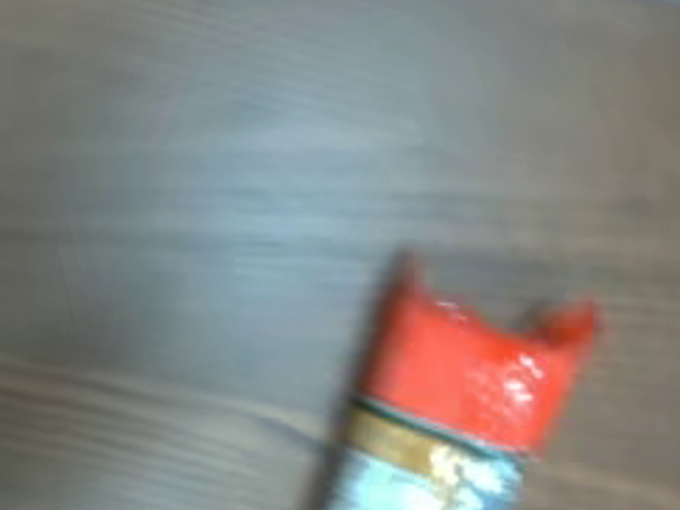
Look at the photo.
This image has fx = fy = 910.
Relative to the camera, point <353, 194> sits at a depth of 38.4 cm.
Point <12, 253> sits 34.9 cm from the camera.
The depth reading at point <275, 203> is 37.6 cm.
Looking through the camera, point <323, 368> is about 38.3 cm away.
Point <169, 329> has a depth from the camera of 36.6 cm.
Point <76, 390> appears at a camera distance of 35.6 cm.
